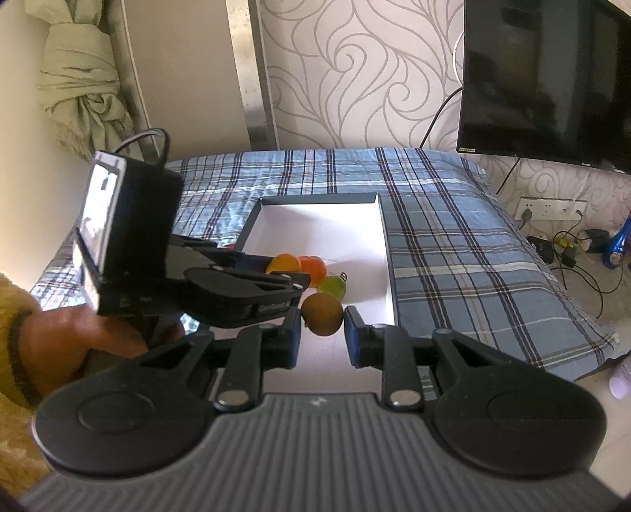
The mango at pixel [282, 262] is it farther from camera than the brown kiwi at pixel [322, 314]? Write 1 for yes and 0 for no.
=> 1
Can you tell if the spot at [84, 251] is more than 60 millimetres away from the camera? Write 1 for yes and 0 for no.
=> 1
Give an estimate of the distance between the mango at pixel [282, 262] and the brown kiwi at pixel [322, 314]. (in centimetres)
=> Close to 14.2 centimetres.
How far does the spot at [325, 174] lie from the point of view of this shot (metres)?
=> 0.538 metres.
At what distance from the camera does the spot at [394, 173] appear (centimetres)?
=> 52.2 centimetres from the camera.
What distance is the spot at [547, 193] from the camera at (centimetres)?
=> It's about 74.1 centimetres away.
